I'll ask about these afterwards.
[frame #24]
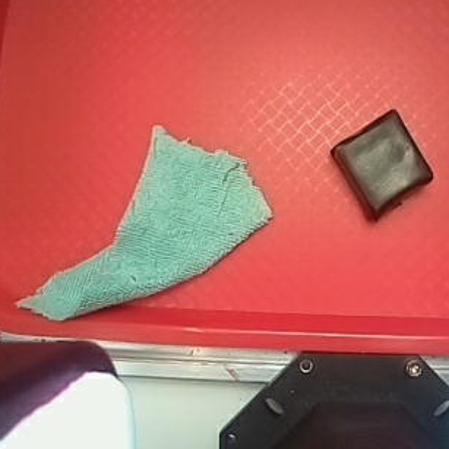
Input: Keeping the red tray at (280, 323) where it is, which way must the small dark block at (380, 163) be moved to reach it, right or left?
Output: left
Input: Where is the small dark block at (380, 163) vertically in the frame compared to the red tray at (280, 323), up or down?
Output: up
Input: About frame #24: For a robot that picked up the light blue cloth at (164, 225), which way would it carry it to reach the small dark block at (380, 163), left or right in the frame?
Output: right
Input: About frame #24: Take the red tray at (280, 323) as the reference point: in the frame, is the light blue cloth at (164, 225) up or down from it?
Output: up
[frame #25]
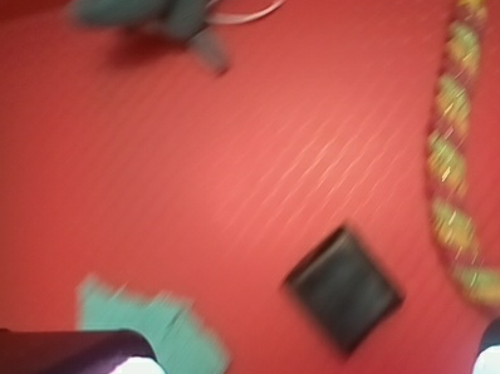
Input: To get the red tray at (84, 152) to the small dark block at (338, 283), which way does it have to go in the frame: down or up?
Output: down
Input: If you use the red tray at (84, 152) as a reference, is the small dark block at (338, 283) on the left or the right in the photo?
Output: right
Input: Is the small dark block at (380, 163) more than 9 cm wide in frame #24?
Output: no
